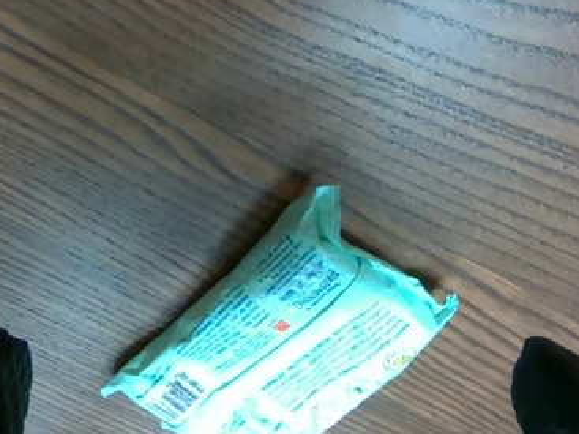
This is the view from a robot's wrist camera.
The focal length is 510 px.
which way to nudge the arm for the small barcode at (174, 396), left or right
Hmm, left.
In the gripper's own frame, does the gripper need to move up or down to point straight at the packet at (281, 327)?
It's down.
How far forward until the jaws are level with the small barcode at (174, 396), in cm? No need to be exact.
7 cm in the pointing direction.
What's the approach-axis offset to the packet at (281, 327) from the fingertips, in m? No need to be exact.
Roughly 0.07 m.
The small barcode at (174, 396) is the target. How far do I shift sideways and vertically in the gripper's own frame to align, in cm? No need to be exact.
It's 4 cm left and 9 cm down.
